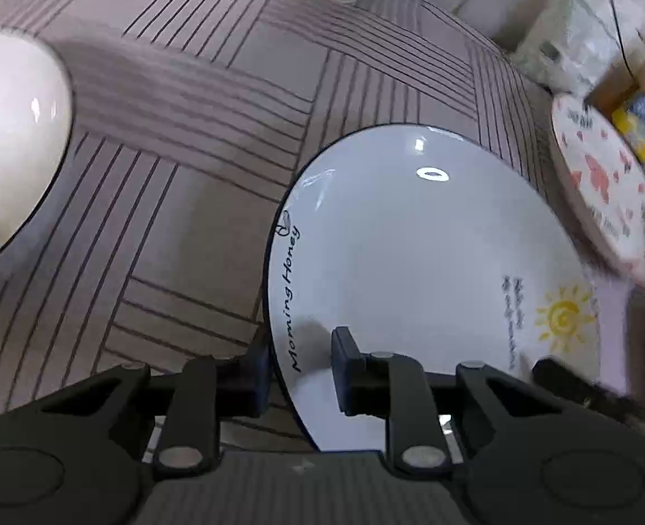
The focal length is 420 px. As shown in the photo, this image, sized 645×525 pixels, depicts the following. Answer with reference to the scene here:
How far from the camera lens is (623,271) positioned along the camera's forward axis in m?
0.263

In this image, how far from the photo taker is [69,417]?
65mm

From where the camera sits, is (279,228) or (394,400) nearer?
(394,400)

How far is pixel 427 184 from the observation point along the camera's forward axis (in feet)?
0.687

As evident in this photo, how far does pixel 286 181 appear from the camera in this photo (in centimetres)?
20.1

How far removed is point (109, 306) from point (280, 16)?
9.09 inches

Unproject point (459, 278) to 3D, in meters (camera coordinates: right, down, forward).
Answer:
(0.071, 0.009, 0.208)

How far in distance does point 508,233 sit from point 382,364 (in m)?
0.150

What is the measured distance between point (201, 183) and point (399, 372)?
13.2 cm

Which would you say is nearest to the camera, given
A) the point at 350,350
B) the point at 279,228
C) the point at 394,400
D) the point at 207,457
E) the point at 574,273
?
the point at 207,457

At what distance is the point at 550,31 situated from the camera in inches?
12.94

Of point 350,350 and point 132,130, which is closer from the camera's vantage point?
point 350,350

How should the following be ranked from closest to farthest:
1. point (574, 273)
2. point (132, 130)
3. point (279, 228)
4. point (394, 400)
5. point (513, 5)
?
point (394, 400)
point (279, 228)
point (132, 130)
point (574, 273)
point (513, 5)

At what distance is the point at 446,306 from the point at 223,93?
0.163m

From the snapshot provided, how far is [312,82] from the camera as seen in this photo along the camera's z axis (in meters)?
0.237

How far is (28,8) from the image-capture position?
0.652 ft

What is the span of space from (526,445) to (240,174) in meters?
0.169

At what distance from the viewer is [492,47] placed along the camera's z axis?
1.194ft

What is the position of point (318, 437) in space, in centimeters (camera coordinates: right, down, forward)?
(-0.1, 6.0, 13.4)

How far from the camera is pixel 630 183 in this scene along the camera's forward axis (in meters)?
0.342

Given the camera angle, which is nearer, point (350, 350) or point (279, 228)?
point (350, 350)

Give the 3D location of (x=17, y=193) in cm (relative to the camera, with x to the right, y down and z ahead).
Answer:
(-12.7, -2.8, 13.9)

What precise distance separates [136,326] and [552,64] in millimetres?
417
